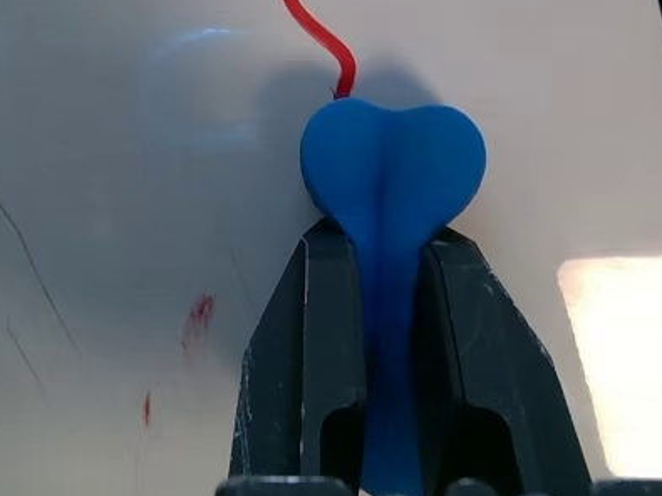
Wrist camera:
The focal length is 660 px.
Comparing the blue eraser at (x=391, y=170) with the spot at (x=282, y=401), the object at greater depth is the blue eraser at (x=391, y=170).
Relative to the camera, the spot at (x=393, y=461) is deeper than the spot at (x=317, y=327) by 2.4 cm.
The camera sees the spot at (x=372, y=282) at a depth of 10.8 cm.
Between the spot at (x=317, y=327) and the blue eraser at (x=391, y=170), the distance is 3.3 cm.
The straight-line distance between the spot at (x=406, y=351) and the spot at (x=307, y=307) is 2.4 cm.
